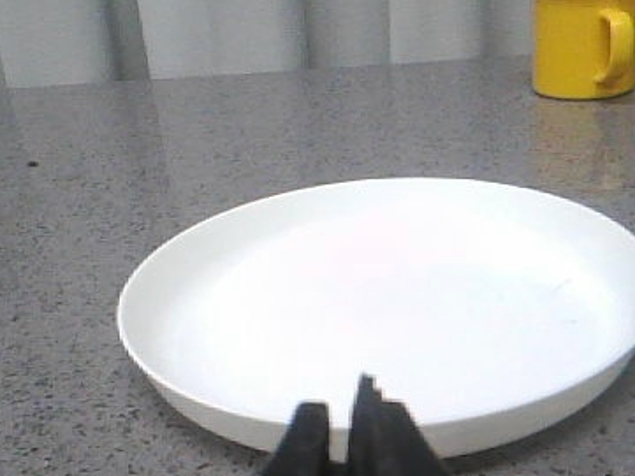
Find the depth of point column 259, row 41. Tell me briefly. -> Seen from the camera, point column 259, row 41 lies at a depth of 69.9 centimetres.
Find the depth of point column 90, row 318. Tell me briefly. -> Seen from the camera, point column 90, row 318 lies at a depth of 33.5 centimetres.
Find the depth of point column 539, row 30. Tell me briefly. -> Seen from the camera, point column 539, row 30 lies at a depth of 55.9 centimetres.
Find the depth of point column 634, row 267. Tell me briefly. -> Seen from the camera, point column 634, row 267 lies at a depth of 29.2 centimetres.
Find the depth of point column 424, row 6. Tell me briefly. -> Seen from the camera, point column 424, row 6 lies at a depth of 68.1 centimetres.
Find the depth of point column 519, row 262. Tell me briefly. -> Seen from the camera, point column 519, row 262 lies at a depth of 33.6 centimetres.
